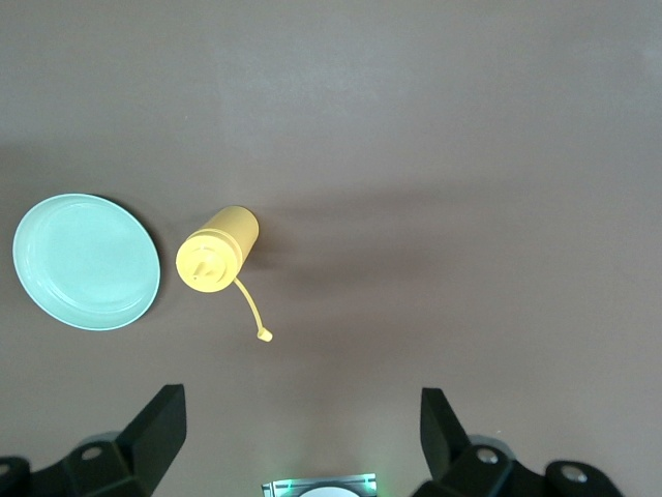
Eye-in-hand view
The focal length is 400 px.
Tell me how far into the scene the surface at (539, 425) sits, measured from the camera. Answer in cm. I'd say 66.4 cm.
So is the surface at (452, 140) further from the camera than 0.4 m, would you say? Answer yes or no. Yes.
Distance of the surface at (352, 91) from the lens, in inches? About 20.1 in from the camera.
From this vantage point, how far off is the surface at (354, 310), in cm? That's 59.9 cm.
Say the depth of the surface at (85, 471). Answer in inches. 3.9 in or so.
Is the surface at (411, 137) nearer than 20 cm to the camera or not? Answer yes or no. No.
